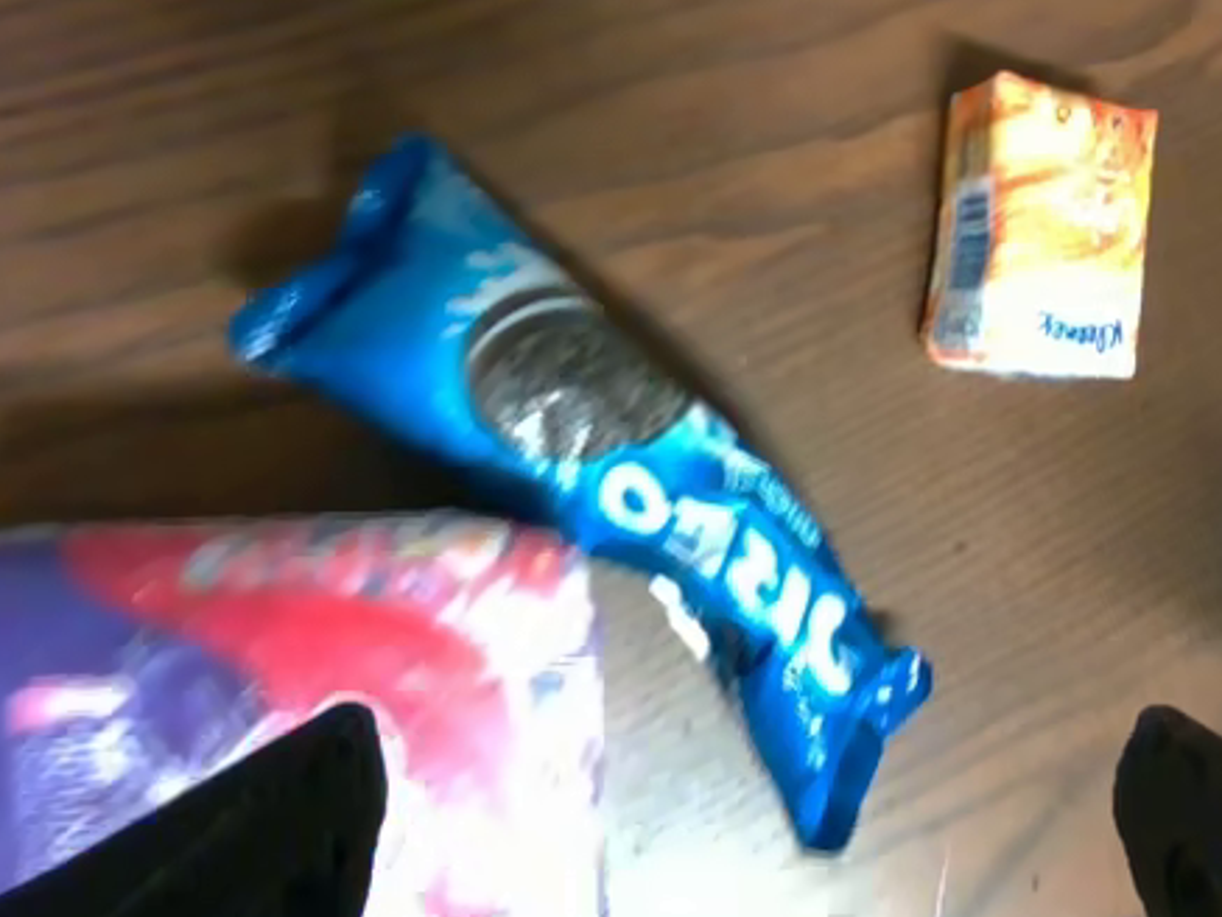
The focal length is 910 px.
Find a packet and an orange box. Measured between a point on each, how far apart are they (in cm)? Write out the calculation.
Packet: at (437, 325), depth ≈ 17.9 cm
Orange box: at (1033, 303), depth ≈ 22.3 cm
Difference across the image ≈ 13.2 cm
Depth difference = 22.3 - 17.9 = 4.4 cm
Total distance = sqrt(difference across the image^2 + depth difference^2) = sqrt(13.2^2 + 4.4^2) = 13.9 cm
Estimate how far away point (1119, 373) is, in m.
0.233
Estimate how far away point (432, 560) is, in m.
0.166
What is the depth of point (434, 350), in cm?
17.9
